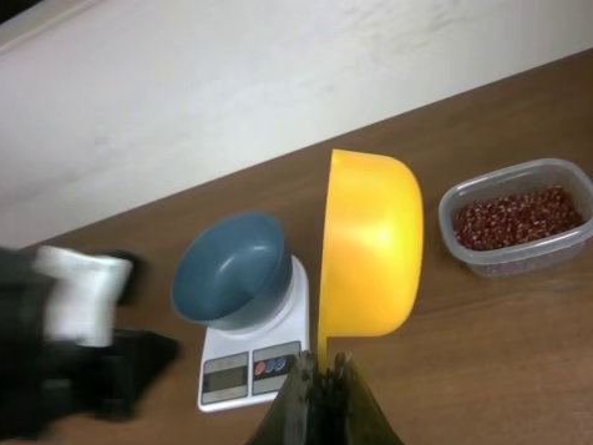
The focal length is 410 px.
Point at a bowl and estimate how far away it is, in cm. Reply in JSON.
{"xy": [236, 266], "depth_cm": 59.7}
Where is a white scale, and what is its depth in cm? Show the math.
Location: (249, 355)
Edges: (198, 399), (308, 307)
Size in the image = √((308 - 198)² + (399 - 307)²) = 143 px
Physical size ≈ 18.1 cm
Depth = focal length × physical size / size in the image = 410 × 18.1 / 143 = 51.9 cm
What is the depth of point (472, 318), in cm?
46.1
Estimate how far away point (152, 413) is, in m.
0.544
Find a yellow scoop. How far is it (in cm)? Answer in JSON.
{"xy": [374, 205], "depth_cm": 10.0}
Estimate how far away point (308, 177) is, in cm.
74.2
